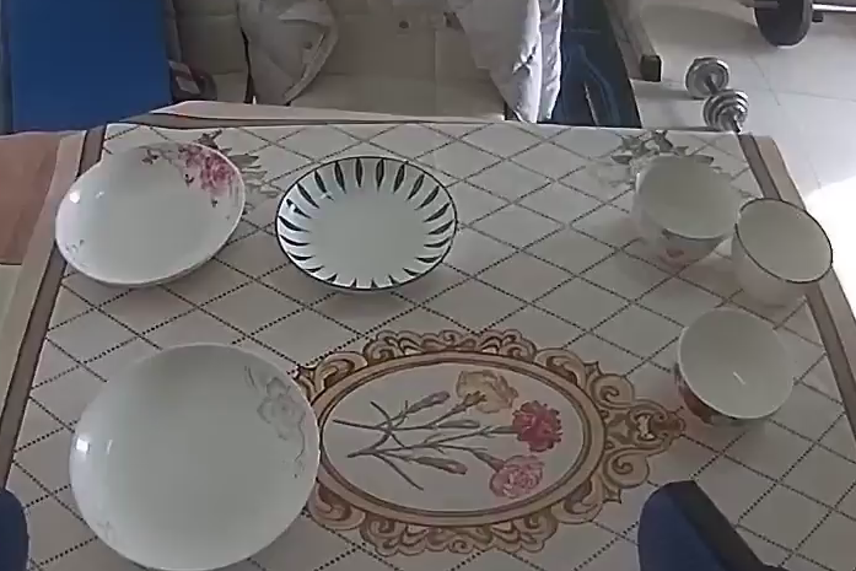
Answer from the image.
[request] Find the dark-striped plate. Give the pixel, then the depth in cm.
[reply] (367, 222), 78 cm
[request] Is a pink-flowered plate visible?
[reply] Yes
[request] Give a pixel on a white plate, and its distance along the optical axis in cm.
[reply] (193, 456), 62 cm
